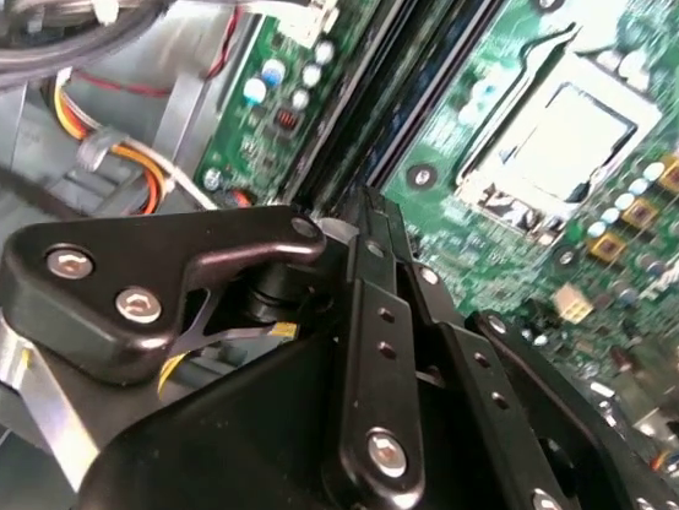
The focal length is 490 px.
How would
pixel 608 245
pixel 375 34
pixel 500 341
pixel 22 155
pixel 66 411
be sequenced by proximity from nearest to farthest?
1. pixel 66 411
2. pixel 500 341
3. pixel 375 34
4. pixel 22 155
5. pixel 608 245

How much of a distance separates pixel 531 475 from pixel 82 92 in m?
0.21

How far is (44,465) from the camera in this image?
19.1 centimetres

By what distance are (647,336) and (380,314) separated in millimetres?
197

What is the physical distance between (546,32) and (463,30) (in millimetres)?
29

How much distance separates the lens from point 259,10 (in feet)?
0.43

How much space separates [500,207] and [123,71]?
0.16m

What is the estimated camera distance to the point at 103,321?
0.222ft

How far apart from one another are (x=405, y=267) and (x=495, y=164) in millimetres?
79

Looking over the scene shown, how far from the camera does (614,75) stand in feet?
0.55

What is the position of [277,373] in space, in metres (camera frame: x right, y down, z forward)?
(-0.010, 0.019, 0.079)

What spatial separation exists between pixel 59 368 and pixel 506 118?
163mm

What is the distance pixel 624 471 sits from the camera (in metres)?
0.09

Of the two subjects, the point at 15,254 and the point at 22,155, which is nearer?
the point at 15,254

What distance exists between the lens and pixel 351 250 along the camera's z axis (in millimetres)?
121

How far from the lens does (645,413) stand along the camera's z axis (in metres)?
0.22

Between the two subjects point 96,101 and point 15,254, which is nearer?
point 15,254

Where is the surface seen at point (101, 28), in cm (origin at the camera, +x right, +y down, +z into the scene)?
(-6.1, -5.8, 12.2)

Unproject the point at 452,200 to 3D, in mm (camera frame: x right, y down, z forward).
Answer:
(47, -22, 200)

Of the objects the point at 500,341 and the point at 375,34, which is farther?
the point at 375,34

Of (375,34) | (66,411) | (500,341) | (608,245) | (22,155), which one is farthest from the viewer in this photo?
(608,245)

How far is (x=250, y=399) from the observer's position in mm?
72

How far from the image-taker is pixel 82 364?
0.230ft
